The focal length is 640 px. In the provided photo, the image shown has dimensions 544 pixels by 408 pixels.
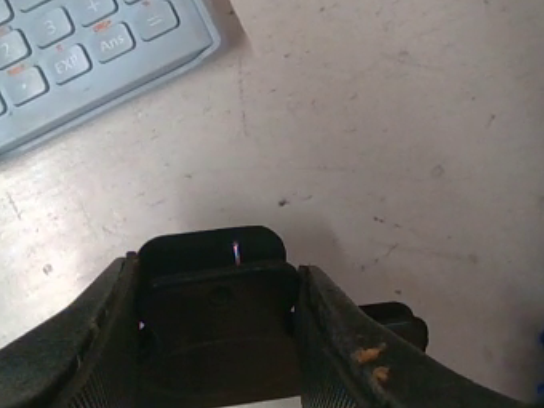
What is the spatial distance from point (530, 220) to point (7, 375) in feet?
0.515

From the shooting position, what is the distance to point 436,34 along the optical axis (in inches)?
7.23

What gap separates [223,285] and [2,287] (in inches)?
3.43

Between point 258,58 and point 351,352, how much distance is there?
11.1 cm

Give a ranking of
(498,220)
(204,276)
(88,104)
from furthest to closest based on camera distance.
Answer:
(498,220) → (88,104) → (204,276)

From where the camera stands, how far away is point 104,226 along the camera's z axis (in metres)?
0.184

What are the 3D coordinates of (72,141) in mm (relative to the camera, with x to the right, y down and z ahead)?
(-58, -18, 181)

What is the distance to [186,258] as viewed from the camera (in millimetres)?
141

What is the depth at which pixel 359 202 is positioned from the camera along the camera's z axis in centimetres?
18.7

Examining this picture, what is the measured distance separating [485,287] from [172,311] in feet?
0.333

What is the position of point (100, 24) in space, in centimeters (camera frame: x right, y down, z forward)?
(-4.6, -4.8, 16.5)

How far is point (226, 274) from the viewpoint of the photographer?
13.3cm

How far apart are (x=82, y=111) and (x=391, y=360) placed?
0.116 metres

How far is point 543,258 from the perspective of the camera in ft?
0.626

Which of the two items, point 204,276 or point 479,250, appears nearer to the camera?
point 204,276

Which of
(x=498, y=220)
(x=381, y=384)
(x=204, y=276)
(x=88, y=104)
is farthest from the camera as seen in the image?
(x=498, y=220)

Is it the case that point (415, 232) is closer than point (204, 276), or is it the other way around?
point (204, 276)

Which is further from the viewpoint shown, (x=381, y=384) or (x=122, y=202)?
(x=122, y=202)

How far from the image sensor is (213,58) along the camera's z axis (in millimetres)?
181

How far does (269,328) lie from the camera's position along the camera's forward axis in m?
0.141

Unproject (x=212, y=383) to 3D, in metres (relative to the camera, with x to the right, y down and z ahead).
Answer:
(-0.014, 0.041, 0.144)

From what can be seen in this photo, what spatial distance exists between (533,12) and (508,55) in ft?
0.046

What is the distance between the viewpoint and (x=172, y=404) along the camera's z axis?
145mm
